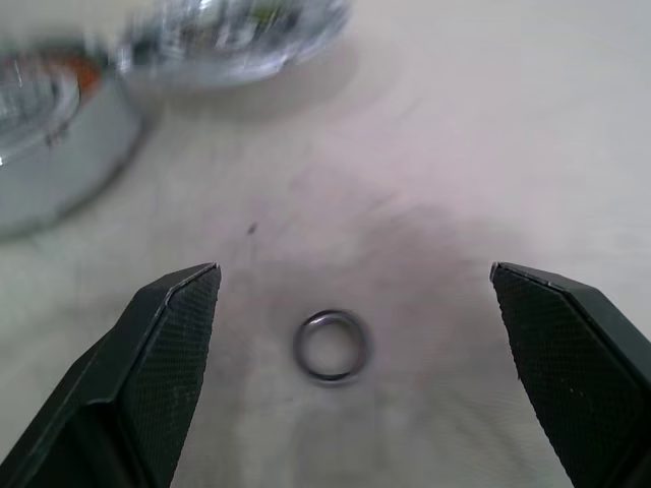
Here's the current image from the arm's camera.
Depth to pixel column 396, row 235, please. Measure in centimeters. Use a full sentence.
Pixel column 396, row 235 is at a depth of 13.2 cm.
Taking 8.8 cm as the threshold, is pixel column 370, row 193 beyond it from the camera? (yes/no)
yes
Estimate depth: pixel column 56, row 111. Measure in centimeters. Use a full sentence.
The range from the camera to pixel column 56, row 111 is 15.6 cm.
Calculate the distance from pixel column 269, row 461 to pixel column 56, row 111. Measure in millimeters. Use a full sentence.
The vector from pixel column 269, row 461 to pixel column 56, row 111 has a length of 151 mm.
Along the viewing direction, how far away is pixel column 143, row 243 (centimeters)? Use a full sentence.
The z-distance from the camera to pixel column 143, row 243 is 13.8 cm.
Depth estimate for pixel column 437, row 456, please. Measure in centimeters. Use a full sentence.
The z-distance from the camera to pixel column 437, row 456 is 9.2 cm.
